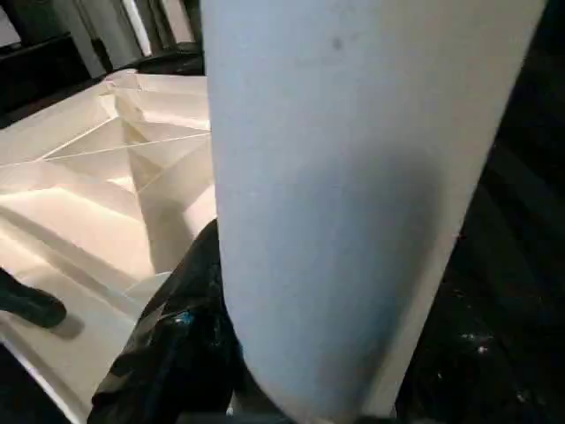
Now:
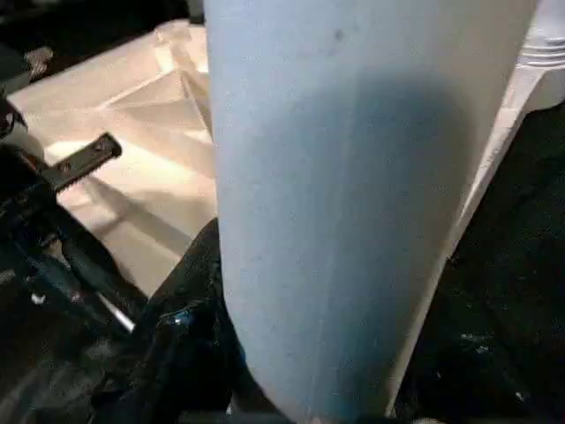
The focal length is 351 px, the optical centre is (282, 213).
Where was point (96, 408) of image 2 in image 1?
on the gripper
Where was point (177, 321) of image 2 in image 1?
on the gripper
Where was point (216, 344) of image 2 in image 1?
on the gripper
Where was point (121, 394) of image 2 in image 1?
on the gripper
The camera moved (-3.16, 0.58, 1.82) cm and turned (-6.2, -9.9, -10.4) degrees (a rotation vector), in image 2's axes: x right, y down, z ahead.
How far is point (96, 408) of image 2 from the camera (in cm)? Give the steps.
Same point in image 1: it moves with the camera, so can't triangulate
Depth ≈ 5.2 cm
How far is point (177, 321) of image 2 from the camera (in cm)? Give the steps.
Same point in image 1: it moves with the camera, so can't triangulate
Depth ≈ 6.4 cm
